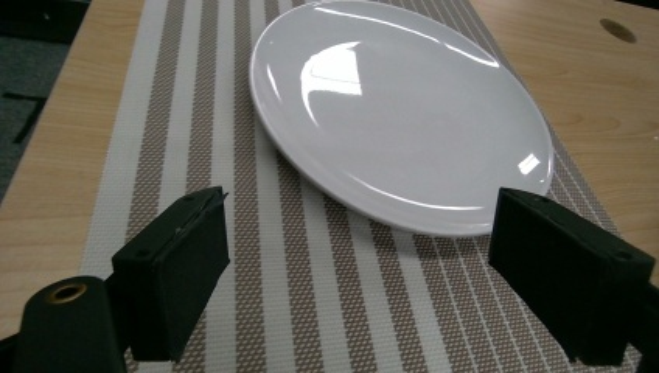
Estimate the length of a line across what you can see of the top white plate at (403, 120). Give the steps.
Actual size ≈ 19.4 cm
Opposite edges: (255, 45), (546, 190)
Size in the image = sqrt((546 - 255)^2 + (190 - 45)^2) = 325 px
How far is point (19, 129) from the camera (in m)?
0.84
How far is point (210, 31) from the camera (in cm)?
22.7
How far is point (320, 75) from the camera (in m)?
0.23
